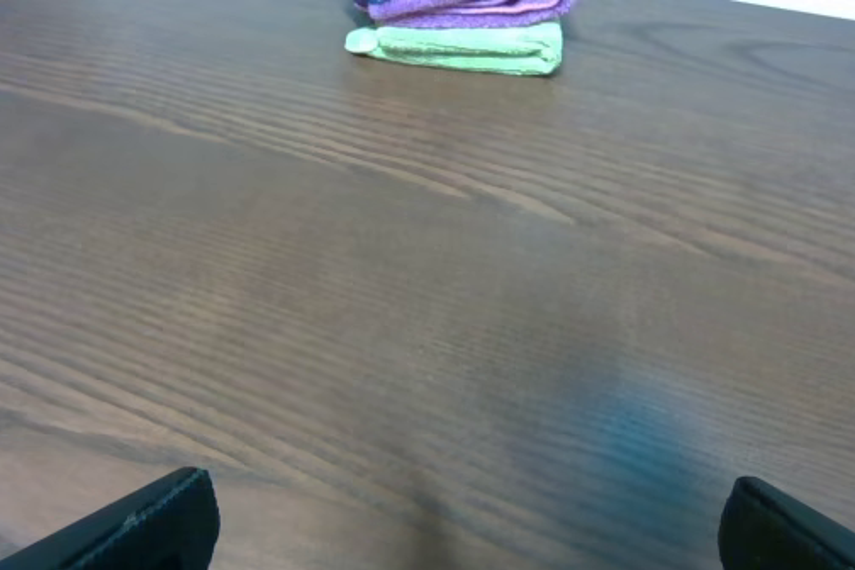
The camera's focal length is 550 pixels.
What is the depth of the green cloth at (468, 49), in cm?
40.2
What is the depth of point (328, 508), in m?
0.205
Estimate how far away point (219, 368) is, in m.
0.241
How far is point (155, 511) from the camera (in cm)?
7.8
